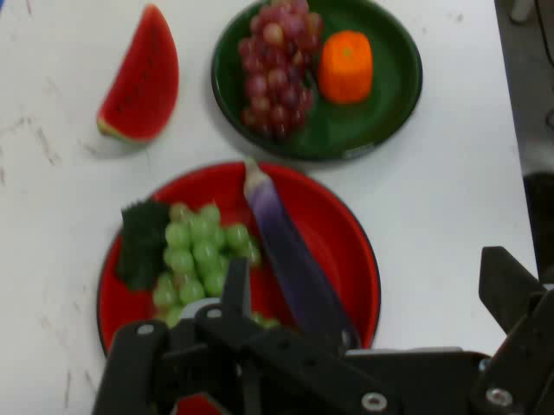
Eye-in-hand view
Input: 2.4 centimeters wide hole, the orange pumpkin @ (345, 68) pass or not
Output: No.
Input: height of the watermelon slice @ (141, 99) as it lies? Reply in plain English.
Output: Its top is 8 centimeters up.
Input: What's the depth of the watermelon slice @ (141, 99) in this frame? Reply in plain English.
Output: Around 51 centimeters.
